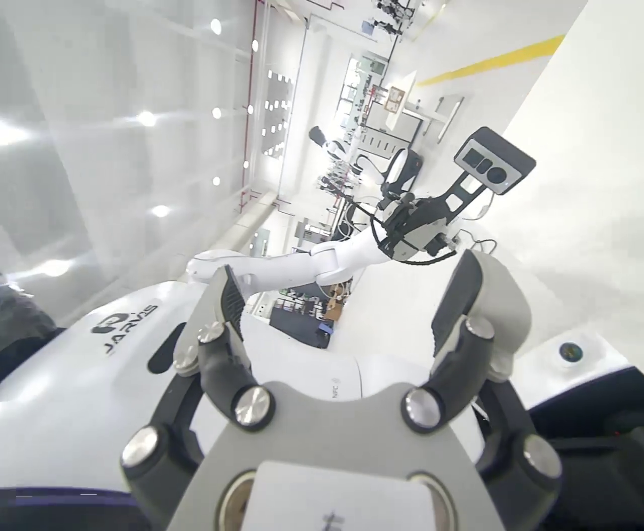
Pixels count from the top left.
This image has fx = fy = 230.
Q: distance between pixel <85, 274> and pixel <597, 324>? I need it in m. 5.91
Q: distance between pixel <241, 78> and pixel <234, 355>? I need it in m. 7.99
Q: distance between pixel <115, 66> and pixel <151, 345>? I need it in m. 5.31
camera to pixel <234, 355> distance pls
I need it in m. 0.07
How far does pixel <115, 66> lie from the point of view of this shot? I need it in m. 3.39
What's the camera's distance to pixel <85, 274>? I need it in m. 3.84
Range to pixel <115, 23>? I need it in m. 3.22
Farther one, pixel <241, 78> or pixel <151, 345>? pixel <241, 78>
